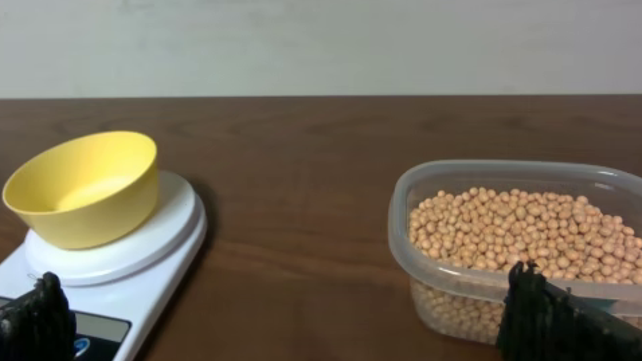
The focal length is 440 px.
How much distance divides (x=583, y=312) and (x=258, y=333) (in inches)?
9.66

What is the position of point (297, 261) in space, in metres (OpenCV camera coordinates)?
(-0.019, 0.063, 0.346)

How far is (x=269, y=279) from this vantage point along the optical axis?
33.2 cm

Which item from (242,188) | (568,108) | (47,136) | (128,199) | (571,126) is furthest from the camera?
(47,136)

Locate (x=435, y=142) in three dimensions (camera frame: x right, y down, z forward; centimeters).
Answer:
(12.1, -4.1, 47.8)

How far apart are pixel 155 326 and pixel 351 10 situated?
1.394 ft

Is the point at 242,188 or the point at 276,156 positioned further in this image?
the point at 276,156

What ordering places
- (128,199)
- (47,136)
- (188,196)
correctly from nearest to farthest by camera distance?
(128,199)
(188,196)
(47,136)

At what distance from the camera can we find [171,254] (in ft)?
1.05

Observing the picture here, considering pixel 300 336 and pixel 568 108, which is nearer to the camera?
pixel 300 336

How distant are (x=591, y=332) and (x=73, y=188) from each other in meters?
0.39

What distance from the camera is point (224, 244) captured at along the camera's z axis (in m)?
0.37

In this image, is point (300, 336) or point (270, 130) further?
point (270, 130)

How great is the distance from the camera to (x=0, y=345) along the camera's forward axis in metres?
0.07

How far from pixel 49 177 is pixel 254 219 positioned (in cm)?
17.9

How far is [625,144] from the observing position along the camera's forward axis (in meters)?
0.44

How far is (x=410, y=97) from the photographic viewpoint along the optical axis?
0.58 m

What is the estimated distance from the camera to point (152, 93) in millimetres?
660

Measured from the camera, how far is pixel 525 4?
507 mm

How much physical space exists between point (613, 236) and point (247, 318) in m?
0.24

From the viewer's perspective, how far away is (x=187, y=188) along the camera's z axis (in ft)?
1.23

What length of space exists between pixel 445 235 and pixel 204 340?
0.561ft

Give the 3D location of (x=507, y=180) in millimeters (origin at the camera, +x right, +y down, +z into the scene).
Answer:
(127, 0, 312)
